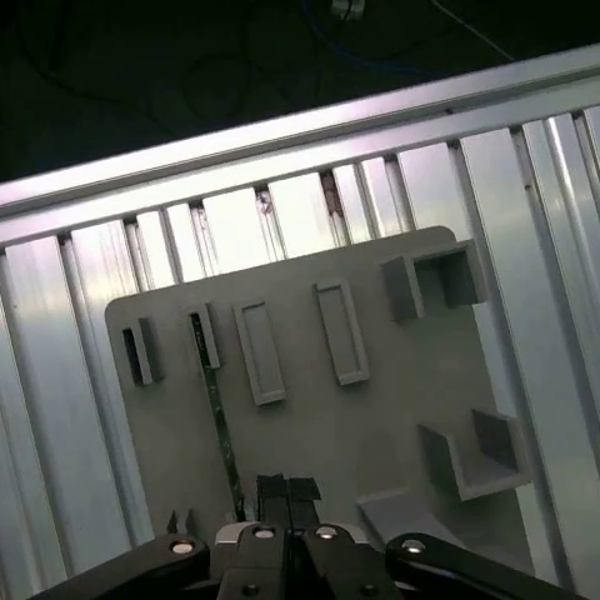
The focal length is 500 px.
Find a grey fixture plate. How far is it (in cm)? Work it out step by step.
Location: (334, 415)
Endpoints: (143, 473), (491, 394)
Apparent size = √((491 - 143)² + (473 - 394)²) = 357 px
True size ≈ 20.4 cm
Distance from the camera = focal length × true size / apparent size = 500 × 20.4 / 357 = 28.6 cm
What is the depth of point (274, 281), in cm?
28.3
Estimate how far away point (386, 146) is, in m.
0.295
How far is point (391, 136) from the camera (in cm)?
29.5
